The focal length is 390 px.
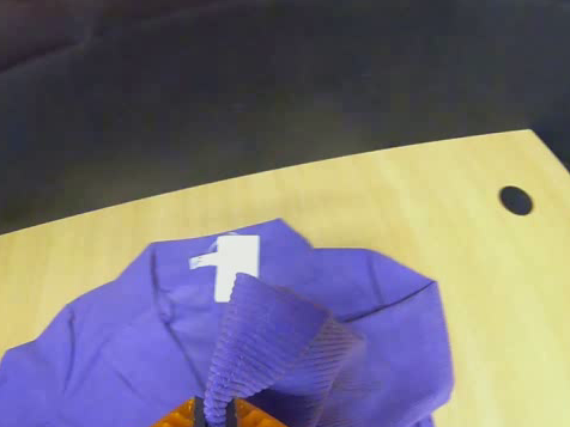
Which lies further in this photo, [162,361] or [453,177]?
[453,177]

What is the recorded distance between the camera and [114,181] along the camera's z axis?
0.48 m

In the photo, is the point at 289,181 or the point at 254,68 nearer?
the point at 254,68

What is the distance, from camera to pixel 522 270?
41.9 cm

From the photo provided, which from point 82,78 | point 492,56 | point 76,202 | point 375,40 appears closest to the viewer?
point 82,78

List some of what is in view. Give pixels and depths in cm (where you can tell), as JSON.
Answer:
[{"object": "light wooden table", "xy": [558, 333]}, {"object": "purple collared garment", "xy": [115, 368], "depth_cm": 34.5}, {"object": "white neck tag", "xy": [229, 263]}]

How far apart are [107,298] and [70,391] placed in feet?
0.46

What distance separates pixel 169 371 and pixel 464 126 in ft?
1.77

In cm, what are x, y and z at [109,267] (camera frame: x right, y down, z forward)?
(-23.3, 8.1, 47.1)

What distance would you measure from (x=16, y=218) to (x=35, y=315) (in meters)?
0.18

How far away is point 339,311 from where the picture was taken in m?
0.40

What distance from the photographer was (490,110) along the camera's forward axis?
492mm

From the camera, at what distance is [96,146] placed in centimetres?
40.1

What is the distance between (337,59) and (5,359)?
57.0 centimetres

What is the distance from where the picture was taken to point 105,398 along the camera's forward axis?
317 millimetres

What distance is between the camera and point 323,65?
1.213 feet

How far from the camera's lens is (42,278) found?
0.46 m

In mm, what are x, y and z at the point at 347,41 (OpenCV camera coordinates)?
(70, -192, 344)
